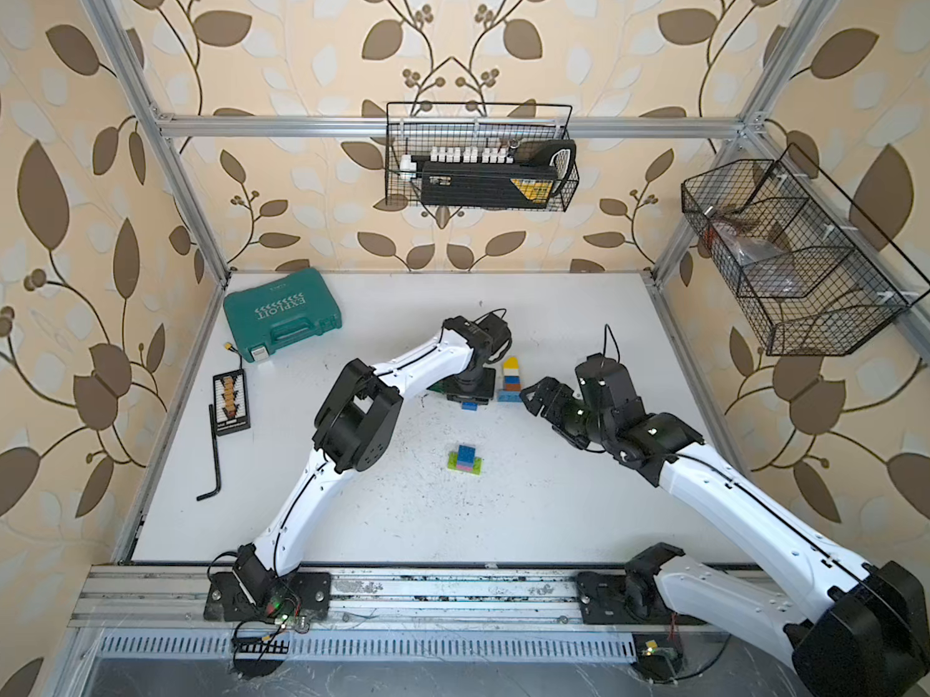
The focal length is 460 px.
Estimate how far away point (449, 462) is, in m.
0.90
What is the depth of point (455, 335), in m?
0.73
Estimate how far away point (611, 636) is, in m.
0.72
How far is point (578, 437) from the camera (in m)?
0.69
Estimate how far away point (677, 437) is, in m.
0.56
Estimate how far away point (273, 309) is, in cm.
108.6
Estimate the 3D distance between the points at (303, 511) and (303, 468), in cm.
5.8
